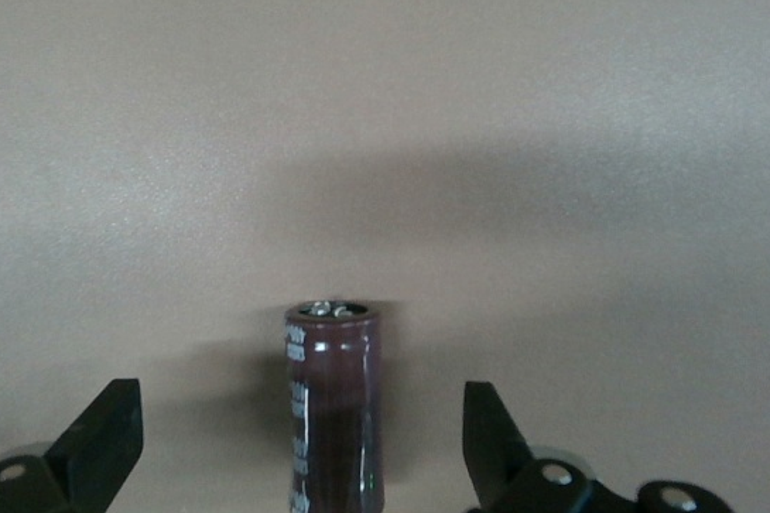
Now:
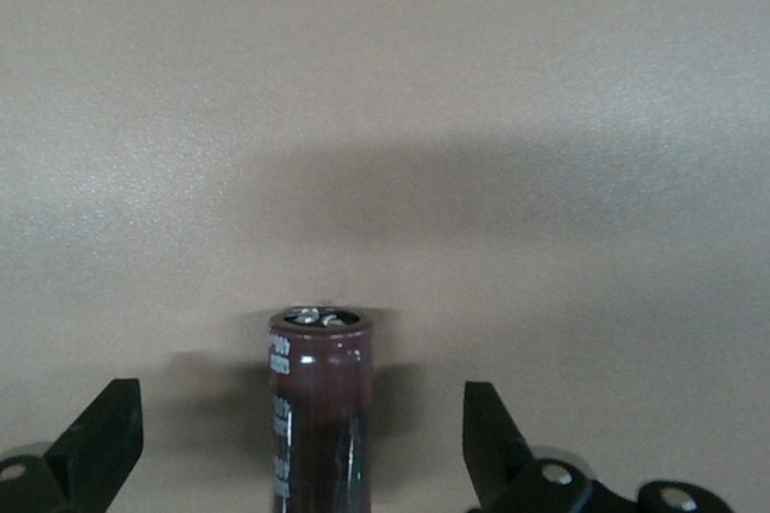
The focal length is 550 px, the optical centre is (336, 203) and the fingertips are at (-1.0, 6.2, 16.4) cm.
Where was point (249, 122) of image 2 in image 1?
[261, 133]
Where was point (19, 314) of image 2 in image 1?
[56, 315]
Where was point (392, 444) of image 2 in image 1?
[401, 426]
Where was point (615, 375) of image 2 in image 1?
[609, 357]
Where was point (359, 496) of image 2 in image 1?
[372, 474]
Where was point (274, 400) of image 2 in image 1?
[292, 385]
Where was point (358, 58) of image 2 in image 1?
[359, 71]
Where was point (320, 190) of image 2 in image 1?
[328, 193]
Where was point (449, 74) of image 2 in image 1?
[444, 82]
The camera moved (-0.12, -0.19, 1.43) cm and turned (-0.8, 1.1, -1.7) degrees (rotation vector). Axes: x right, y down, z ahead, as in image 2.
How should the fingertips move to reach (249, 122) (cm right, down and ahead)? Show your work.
Same point in image 1: (261, 133)
Lens distortion: small
Without the rotation = (261, 133) rotated by (0.8, -1.1, 1.7) degrees = (252, 123)
Disparity in x = 252 − 249 = 3 px, too small to triangulate
Depth by eye ≈ 16.6 cm
Right of the camera = (x − centre x) × depth / focal length = (249 − 336) × 16.6 / 550 = -2.6 cm
Down from the camera = (y − centre y) × depth / focal length = (122 − 203) × 16.6 / 550 = -2.4 cm
Offset = (right, down, depth) − fingertips = (-2.6, -2.4, 16.6) − (-1.0, 6.2, 16.4) = (-1.6, -8.6, 0.2) cm
Is that point where the fingertips would close? no
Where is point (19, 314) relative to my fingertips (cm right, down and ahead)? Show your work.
Same point in image 1: (56, 315)
Lens distortion: small
Without the rotation = (56, 315) rotated by (0.8, -1.1, 1.7) degrees = (40, 300)
Disparity in x = 40 − 19 = 21 px
Pixels from centre = 40 − 336 = -296 px
Depth = (focal length × move right − pixels from centre × move ahead) / disparity = (550 × (-0.12) − (-296) × 1.43) / 21 = (-66 − (-423.28)) / 21 = 357.28 / 21 = 17.0 cm
Right of the camera = (x − centre x) × depth / focal length = (19 − 336) × 17.0 / 550 = -9.8 cm
Down from the camera = (y − centre y) × depth / focal length = (314 − 203) × 17.0 / 550 = 3.4 cm
Offset = (right, down, depth) − fingertips = (-9.8, 3.4, 17.0) − (-1.0, 6.2, 16.4) = (-8.8, -2.8, 0.6) cm
Is that point where the fingertips would close? no
